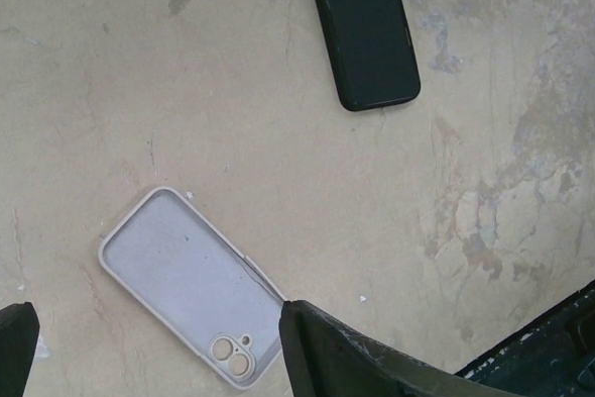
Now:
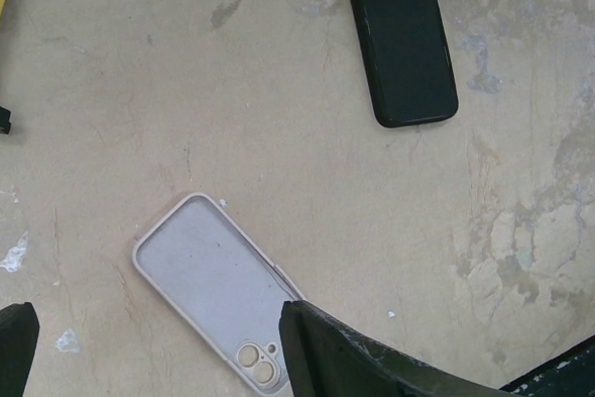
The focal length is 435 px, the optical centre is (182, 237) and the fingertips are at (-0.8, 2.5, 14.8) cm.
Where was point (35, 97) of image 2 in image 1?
out of view
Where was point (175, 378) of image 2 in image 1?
[150, 376]
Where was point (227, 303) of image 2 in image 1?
[198, 297]
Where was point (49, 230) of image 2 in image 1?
[10, 233]
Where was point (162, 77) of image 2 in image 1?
[121, 67]
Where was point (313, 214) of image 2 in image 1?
[281, 203]
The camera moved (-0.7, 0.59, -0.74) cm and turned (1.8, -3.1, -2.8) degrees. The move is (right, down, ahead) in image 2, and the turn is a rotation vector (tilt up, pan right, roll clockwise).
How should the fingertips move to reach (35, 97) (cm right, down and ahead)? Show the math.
Match in image 1: out of view, so can't triangulate
Depth by eye: about 31.2 cm
Right of the camera = (x - centre x) * depth / focal length = (35 - 182) * 31.2 / 435 = -10.5 cm
Down from the camera = (y - centre y) * depth / focal length = (97 - 237) * 31.2 / 435 = -10.0 cm
Offset = (right, down, depth) - fingertips = (-10.5, -10.0, 31.2) - (-0.8, 2.5, 14.8) = (-9.7, -12.5, 16.4) cm
If I closed now, would that point be between the fingertips? no
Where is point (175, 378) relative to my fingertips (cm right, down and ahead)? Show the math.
Match in image 1: (150, 376)
Lens distortion: small
With the camera's turn undone = (150, 376) rotated by (-1.8, 3.1, 2.8) degrees = (166, 390)
Shift in y = 390 - 378 = 12 px
Pixels from centre = 390 - 237 = 153 px
Depth = (focal length * move down - pixels from centre * move ahead) / shift = (435 * 0.59 - 153 * (-0.74)) / 12 = (256.65 - (-113.22)) / 12 = 369.87 / 12 = 30.8 cm
Right of the camera = (x - centre x) * depth / focal length = (175 - 182) * 30.8 / 435 = -0.5 cm
Down from the camera = (y - centre y) * depth / focal length = (378 - 237) * 30.8 / 435 = 10.0 cm
Offset = (right, down, depth) - fingertips = (-0.5, 10.0, 30.8) - (-0.8, 2.5, 14.8) = (0.3, 7.5, 16.0) cm
If I closed now, would that point be between the fingertips? no
